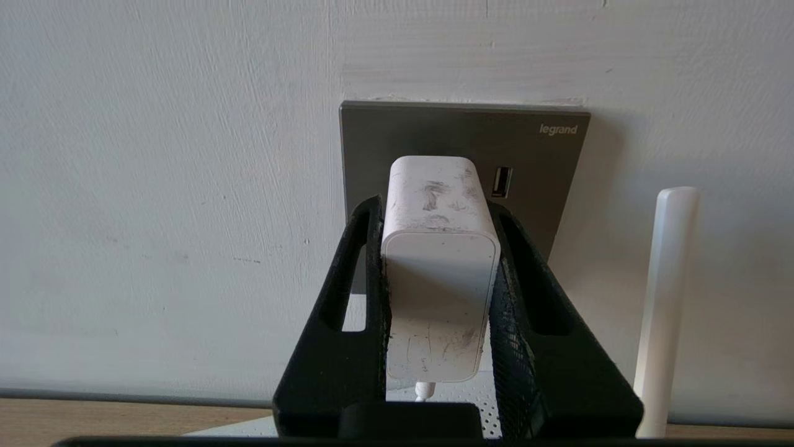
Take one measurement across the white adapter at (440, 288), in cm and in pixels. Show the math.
Actual size ≈ 7.2 cm
Endpoints: (440, 156), (440, 382)
Size in the image = 382 - 156 = 226 px
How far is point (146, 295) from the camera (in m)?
0.210
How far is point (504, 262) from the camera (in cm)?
10.0
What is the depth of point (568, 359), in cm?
7.4
